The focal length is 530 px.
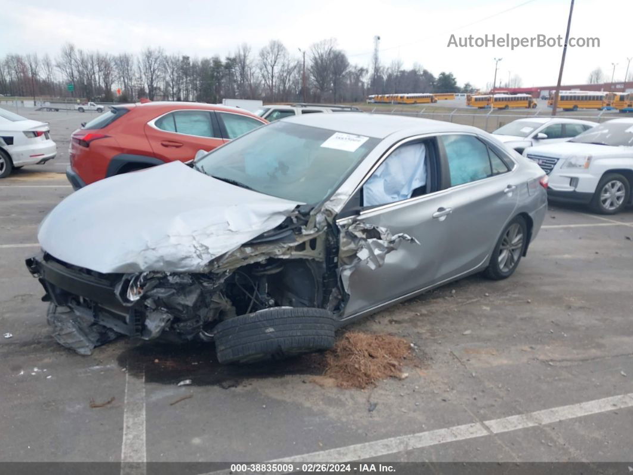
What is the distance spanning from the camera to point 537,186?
19.4 ft

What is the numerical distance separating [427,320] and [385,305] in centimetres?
65

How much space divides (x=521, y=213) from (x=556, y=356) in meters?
1.90

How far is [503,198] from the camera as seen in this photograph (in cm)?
535

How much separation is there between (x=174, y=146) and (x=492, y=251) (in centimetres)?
473

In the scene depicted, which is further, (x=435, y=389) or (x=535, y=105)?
(x=535, y=105)

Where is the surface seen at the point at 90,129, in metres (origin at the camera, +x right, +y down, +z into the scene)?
(-3.27, -1.56, 7.65)

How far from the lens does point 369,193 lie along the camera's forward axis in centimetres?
407

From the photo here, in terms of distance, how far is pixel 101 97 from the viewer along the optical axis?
252ft

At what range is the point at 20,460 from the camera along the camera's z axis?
2730 millimetres

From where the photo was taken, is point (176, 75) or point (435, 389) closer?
point (435, 389)

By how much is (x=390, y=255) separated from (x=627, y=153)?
8.03 meters

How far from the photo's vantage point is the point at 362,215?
12.8 feet

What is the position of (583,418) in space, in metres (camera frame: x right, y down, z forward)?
(1.74, 1.18, 3.45)

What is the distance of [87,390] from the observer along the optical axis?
11.1 feet

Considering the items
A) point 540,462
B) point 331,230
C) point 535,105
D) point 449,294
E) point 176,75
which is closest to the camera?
point 540,462

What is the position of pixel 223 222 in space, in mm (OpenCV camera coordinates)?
(-608, -97, 3445)

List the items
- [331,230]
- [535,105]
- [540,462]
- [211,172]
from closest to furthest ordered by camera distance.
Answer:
[540,462] < [331,230] < [211,172] < [535,105]

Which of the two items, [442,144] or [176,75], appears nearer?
[442,144]

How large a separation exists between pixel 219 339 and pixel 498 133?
13.2m

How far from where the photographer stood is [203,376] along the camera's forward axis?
3.66m

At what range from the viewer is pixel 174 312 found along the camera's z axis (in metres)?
3.29

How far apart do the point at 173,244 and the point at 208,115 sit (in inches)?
218
